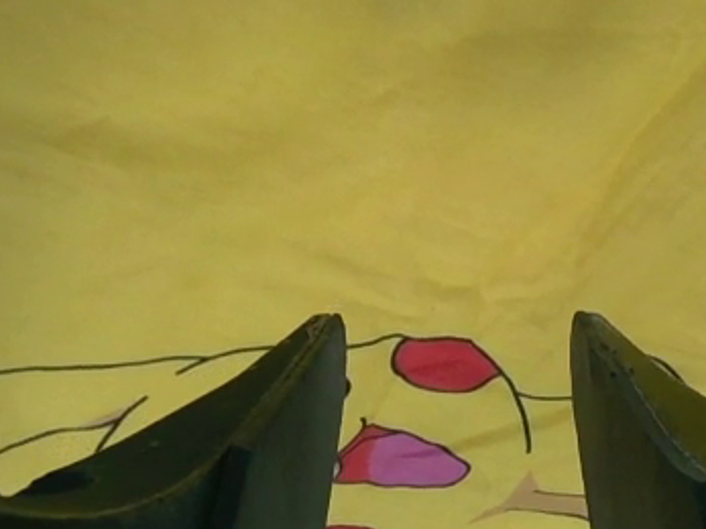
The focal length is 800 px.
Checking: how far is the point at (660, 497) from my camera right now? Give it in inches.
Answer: 3.0 inches
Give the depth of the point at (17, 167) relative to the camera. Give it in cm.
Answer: 19.6 centimetres
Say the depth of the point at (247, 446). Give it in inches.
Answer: 3.4 inches
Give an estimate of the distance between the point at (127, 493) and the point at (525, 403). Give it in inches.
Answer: 8.9 inches
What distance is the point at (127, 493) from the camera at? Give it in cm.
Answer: 7.0 centimetres
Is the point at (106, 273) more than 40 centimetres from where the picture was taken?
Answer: no
